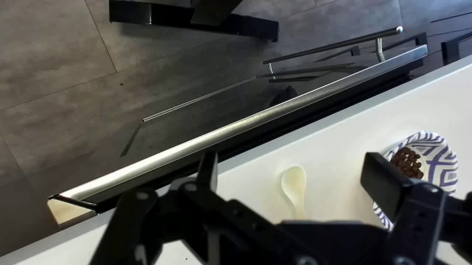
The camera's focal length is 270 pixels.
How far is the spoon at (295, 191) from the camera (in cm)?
38.6
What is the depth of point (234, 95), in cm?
114.3
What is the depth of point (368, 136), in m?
0.380
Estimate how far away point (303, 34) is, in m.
1.233
